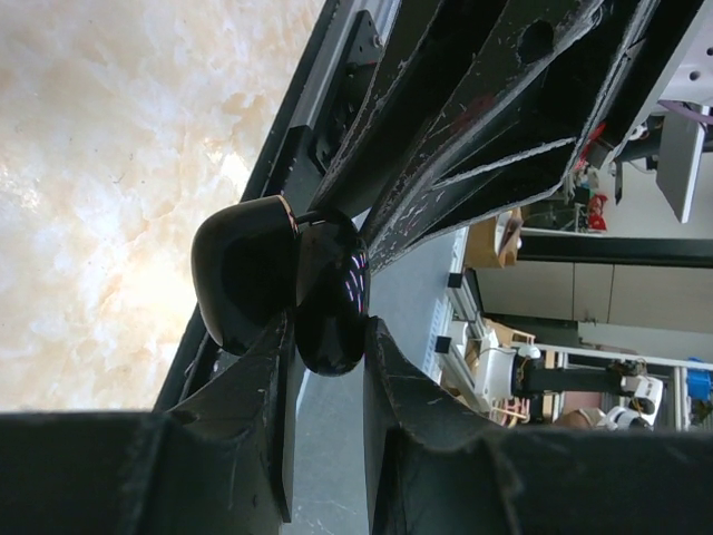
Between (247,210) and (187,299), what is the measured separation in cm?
19.7

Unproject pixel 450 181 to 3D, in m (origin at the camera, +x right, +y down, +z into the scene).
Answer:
(0.028, -0.026, 0.145)

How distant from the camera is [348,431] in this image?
54.0 centimetres

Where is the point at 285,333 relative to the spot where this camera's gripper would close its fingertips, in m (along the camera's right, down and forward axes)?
(-0.009, -0.002, -0.026)

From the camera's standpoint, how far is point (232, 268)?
135 millimetres

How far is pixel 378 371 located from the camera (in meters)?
0.101

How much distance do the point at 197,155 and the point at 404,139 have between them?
0.661ft

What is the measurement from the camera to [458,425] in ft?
0.231

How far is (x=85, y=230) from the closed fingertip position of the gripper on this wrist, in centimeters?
16.7

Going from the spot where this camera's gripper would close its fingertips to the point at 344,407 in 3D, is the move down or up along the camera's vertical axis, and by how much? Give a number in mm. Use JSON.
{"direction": "down", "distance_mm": 134}

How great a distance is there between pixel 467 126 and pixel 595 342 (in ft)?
17.274

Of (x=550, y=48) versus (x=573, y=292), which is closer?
(x=550, y=48)

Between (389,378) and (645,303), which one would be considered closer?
(389,378)

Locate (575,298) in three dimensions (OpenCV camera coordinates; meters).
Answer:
(2.136, 0.300, 4.825)

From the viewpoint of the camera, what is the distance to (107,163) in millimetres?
252

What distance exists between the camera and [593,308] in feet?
15.676

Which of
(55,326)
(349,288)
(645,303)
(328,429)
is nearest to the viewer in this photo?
(349,288)

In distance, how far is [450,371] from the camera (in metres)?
0.904

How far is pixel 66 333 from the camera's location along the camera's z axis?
236 mm

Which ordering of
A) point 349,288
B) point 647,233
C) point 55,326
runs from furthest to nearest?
point 647,233
point 55,326
point 349,288

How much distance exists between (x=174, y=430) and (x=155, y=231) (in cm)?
26.9

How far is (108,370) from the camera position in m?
0.260

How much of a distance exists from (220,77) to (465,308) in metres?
0.719

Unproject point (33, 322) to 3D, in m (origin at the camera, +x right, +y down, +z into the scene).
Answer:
(-0.155, 0.026, 0.221)

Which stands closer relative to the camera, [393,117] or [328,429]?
[393,117]

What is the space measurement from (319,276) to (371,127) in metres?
0.050

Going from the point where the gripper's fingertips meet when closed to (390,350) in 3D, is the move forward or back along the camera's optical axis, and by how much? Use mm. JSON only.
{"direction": "back", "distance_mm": 37}
